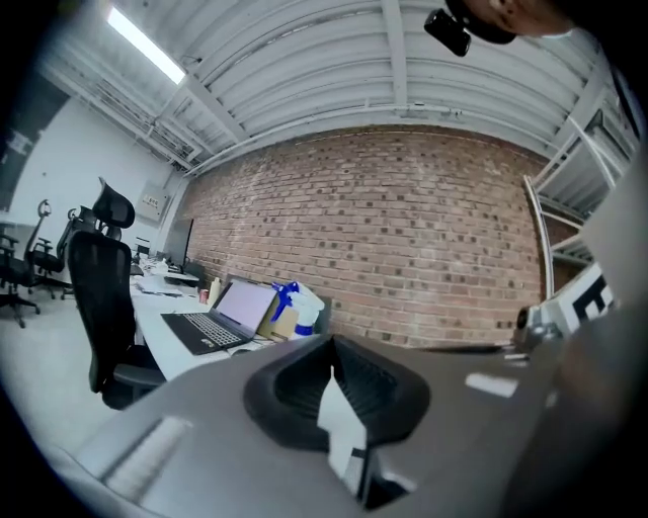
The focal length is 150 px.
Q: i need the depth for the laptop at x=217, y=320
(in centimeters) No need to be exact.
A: About 61 centimeters from the camera.
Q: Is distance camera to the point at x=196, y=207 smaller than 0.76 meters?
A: No.
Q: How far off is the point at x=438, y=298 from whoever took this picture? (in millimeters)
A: Its depth is about 668 millimeters.
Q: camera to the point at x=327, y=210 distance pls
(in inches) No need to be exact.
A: It's roughly 39 inches from the lens.
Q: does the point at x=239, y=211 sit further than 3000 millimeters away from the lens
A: No.
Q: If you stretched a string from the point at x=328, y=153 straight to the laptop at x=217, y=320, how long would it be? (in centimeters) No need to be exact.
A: My estimate is 140 centimeters.
